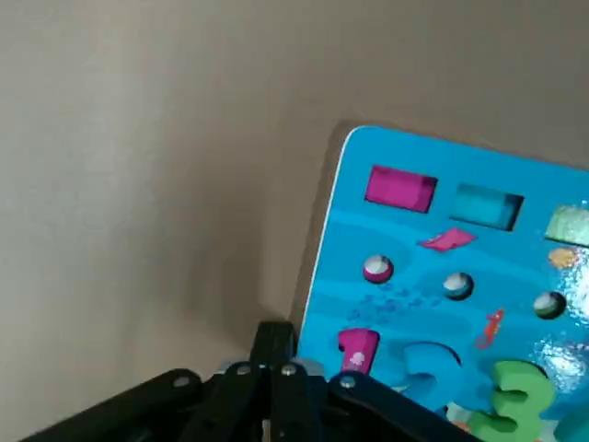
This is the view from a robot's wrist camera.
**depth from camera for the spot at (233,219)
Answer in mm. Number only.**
148

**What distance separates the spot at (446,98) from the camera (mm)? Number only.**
132

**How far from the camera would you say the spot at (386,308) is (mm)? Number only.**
148

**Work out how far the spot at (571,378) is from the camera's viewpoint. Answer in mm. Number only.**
152

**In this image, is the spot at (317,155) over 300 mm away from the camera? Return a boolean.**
false

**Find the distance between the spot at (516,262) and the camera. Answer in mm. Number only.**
141

